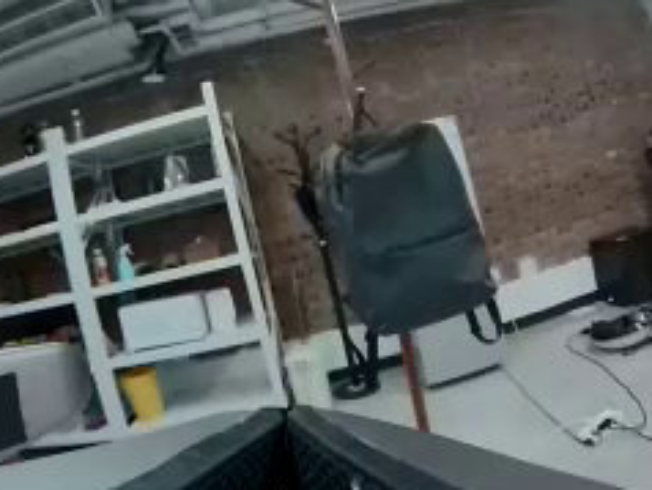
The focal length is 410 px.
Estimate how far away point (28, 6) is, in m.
2.098
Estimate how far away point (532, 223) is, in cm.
268.6
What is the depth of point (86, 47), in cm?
235.1
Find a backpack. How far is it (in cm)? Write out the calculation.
Location: (409, 234)
Edge pixels: (377, 129), (426, 325)
Apparent size = √((426 - 377)² + (325 - 129)²) = 202 px
Actual size ≈ 39.8 cm
Distance = focal length × actual size / apparent size = 410 × 39.8 / 202 = 80.8 cm
